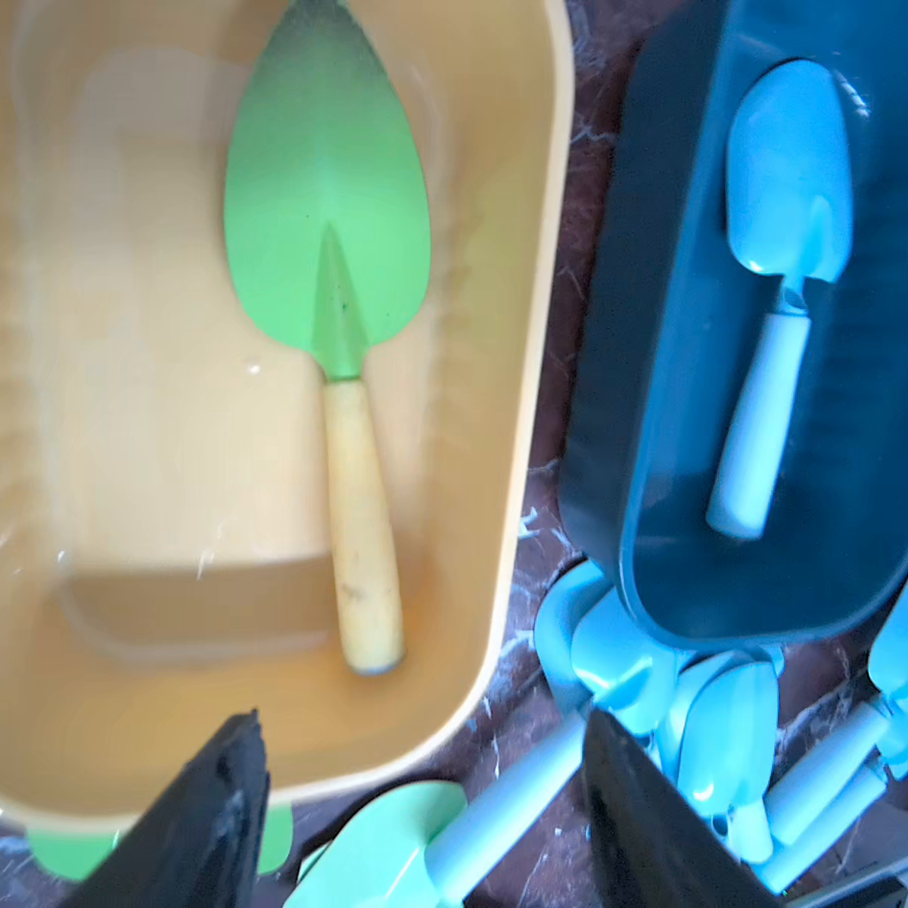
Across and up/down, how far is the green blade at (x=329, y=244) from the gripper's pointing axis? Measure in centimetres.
3.2 left, then 6.8 up
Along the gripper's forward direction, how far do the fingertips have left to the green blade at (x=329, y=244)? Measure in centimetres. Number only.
12.7
